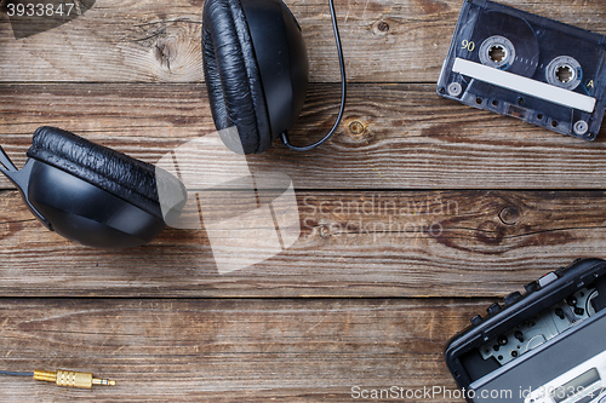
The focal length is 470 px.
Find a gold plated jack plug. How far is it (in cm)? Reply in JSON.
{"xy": [70, 379], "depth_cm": 31.0}
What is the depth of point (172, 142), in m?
0.32
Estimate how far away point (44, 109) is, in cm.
31.6
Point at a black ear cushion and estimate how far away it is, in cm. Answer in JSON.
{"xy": [107, 168], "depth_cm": 25.1}
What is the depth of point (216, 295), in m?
0.32
